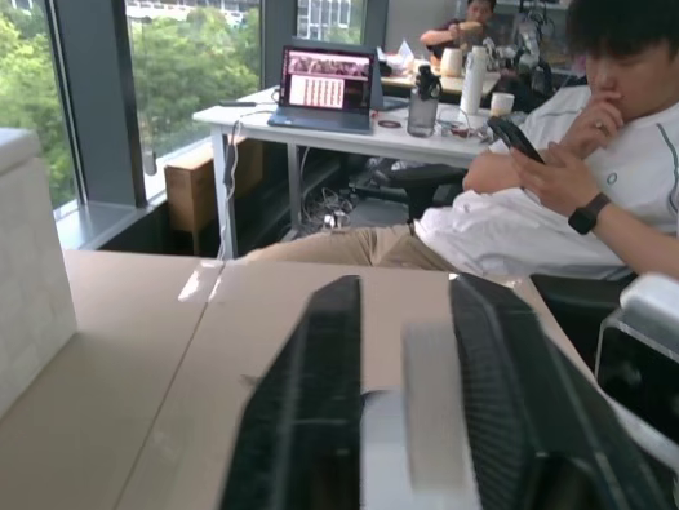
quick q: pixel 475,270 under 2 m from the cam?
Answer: Yes
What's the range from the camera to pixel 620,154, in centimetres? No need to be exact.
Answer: 87 cm
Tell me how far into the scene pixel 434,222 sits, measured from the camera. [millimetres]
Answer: 1054 mm
